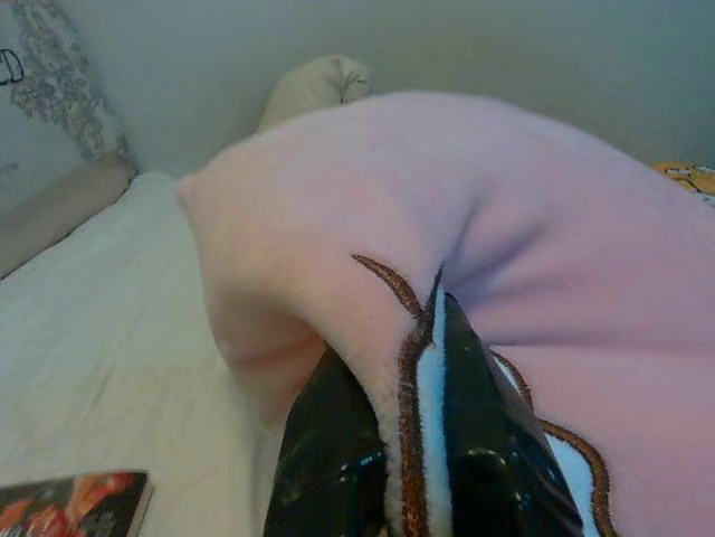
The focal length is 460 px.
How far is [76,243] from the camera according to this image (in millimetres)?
819

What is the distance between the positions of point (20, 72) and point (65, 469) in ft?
2.740

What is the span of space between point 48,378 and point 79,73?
0.861 metres

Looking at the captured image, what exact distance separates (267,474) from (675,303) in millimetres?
356

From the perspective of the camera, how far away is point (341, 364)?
6.5 cm

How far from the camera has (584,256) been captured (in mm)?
116

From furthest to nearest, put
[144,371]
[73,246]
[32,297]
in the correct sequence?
1. [73,246]
2. [32,297]
3. [144,371]

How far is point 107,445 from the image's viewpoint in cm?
41.3

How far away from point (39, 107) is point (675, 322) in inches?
44.05

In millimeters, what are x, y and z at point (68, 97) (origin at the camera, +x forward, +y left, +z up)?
(996, 648, 383)

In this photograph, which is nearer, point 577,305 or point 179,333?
point 577,305

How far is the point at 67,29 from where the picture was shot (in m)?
1.046

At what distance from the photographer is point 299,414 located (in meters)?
0.063

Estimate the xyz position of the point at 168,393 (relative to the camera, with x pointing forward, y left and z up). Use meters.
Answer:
(0.475, 0.203, -0.128)

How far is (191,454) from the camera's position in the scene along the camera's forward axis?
1.323 ft

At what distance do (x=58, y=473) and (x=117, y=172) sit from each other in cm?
93.0

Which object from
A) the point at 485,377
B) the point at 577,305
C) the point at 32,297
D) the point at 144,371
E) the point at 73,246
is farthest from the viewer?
the point at 73,246

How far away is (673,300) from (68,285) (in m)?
0.771

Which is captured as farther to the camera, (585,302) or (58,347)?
(58,347)

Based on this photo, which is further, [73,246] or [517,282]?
[73,246]

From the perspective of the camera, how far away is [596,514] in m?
0.074

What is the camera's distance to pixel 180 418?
1.452 feet

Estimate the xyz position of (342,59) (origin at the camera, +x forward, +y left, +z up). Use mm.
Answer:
(1028, 44, 479)
